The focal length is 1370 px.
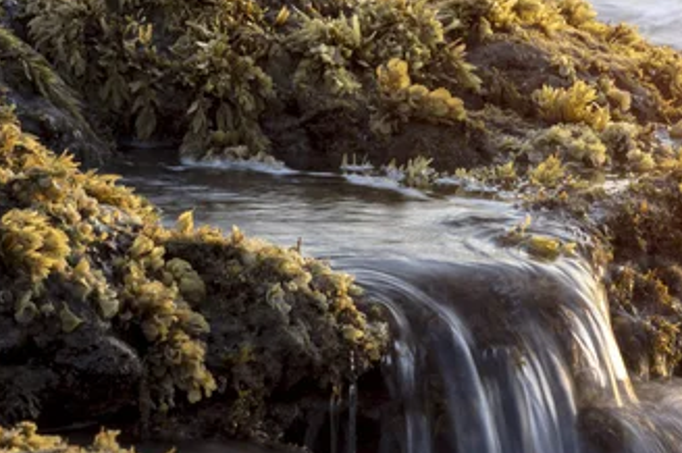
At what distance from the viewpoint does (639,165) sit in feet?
29.6

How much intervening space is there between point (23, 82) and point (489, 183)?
3190 mm

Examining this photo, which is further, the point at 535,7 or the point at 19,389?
the point at 535,7

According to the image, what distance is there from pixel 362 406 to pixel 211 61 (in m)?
4.02

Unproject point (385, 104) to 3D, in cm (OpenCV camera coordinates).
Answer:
(32, -86, 967)

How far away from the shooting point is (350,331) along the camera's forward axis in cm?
629

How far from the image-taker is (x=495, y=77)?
33.3ft

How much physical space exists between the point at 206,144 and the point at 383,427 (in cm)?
371

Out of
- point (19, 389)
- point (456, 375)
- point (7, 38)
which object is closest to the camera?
point (19, 389)

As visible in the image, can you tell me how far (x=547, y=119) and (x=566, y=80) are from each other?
50 cm

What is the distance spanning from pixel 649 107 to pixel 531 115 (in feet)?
3.45

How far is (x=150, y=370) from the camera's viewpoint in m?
5.82

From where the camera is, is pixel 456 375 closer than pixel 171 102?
Yes

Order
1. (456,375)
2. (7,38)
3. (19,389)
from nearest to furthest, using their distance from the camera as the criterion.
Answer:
(19,389)
(456,375)
(7,38)

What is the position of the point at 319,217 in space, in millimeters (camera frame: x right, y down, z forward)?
(-125, -54, 7964)

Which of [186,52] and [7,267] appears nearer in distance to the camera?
[7,267]

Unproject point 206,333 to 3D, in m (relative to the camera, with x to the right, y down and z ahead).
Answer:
(-0.59, 0.47, 6.10)

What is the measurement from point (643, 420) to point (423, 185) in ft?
8.80

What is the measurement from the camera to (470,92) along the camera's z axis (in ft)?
33.0

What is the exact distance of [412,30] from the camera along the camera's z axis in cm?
1011

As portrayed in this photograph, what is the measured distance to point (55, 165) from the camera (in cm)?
628

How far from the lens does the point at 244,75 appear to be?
9.81 m

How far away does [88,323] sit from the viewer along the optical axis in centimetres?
573
